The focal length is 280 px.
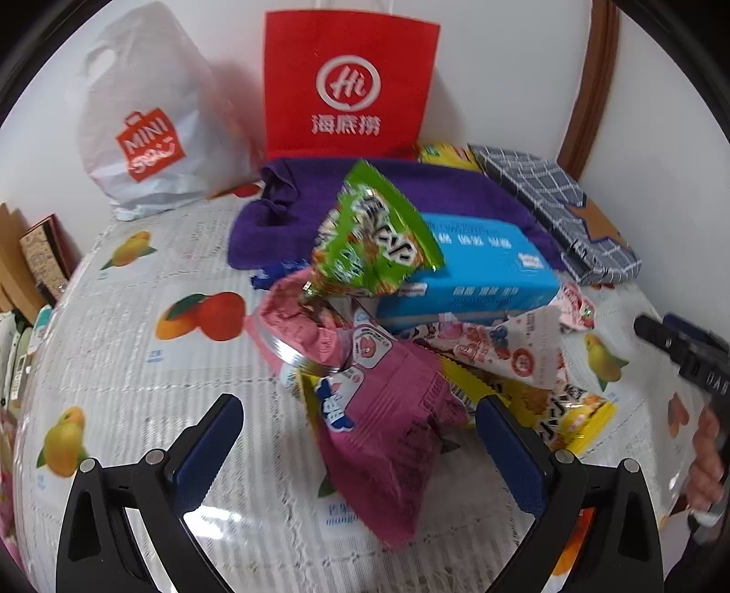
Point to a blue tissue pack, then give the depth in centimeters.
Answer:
(470,269), 17.7 centimeters

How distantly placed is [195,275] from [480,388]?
9.96 inches

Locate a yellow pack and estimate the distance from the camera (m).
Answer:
(570, 420), 0.114 m

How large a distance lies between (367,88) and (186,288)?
0.339 metres

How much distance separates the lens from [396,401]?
10.6 centimetres

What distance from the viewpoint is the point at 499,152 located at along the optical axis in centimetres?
43.7

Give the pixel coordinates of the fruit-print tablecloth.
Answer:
[137,365]

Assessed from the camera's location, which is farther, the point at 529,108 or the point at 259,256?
the point at 529,108

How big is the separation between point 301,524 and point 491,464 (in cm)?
11.7

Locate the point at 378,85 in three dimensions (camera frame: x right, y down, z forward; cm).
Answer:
(2.6, -31.6, 28.6)

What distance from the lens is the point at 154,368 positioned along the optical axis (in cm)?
16.8

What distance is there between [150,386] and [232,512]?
0.109 m

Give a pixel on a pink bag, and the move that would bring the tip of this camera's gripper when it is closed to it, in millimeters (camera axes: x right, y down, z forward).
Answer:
(393, 438), offset (13, 12, -29)

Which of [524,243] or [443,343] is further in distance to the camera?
[524,243]

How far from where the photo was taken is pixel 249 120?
36.4 centimetres

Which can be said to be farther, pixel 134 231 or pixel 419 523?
pixel 134 231

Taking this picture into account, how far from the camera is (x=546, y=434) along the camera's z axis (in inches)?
4.78

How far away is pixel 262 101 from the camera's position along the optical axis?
34.6cm

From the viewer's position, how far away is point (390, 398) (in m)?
0.107

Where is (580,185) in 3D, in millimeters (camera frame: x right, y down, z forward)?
(575, -344, 501)

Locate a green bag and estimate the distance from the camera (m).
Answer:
(374, 237), 0.137 m

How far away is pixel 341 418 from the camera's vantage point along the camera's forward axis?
4.34 inches
